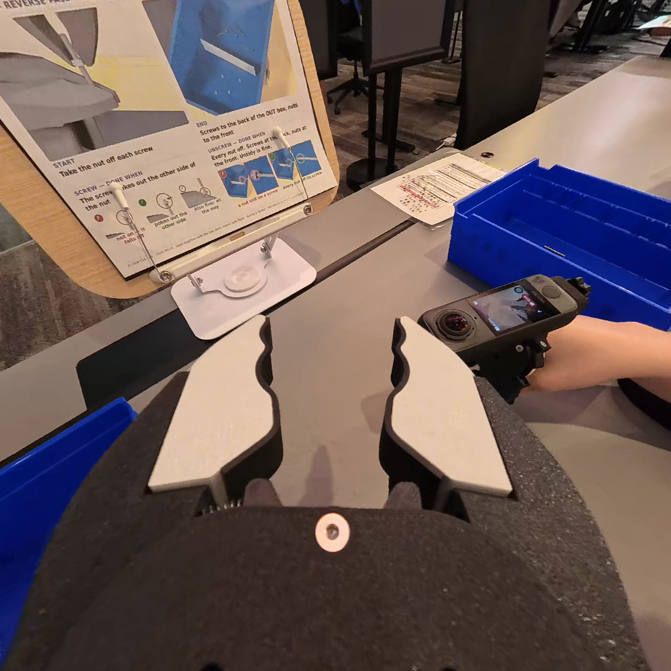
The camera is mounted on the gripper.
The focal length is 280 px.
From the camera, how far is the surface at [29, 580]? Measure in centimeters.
The camera is 27.3cm from the surface at [29, 580].

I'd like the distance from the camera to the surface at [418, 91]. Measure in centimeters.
Around 314.8cm.

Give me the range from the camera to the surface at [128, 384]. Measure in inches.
Roughly 15.5in from the viewpoint.

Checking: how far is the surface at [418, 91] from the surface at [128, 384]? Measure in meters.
~4.108m

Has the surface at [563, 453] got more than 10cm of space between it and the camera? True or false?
True

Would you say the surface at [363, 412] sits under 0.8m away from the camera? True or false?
True

